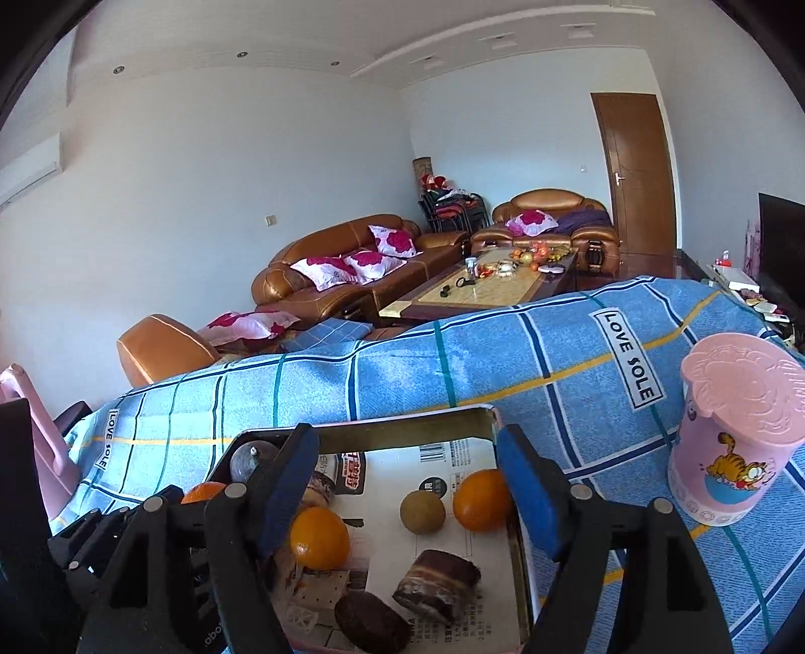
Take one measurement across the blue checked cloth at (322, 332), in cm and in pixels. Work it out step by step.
Physical span ≈ 39.2 cm
Endpoints: (289, 339), (370, 324)
Span in the image = √((370 − 289)² + (339 − 324)²) = 82 px
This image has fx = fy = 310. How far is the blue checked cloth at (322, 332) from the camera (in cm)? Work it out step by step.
Depth = focal length × physical span / span in the image = 310 × 39.2 / 82 = 148.2 cm
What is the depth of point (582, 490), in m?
0.072
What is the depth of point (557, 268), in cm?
153.7
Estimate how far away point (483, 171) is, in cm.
357.3
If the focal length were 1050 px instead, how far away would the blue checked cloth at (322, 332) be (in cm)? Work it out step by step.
Depth = focal length × physical span / span in the image = 1050 × 39.2 / 82 = 502.0 cm
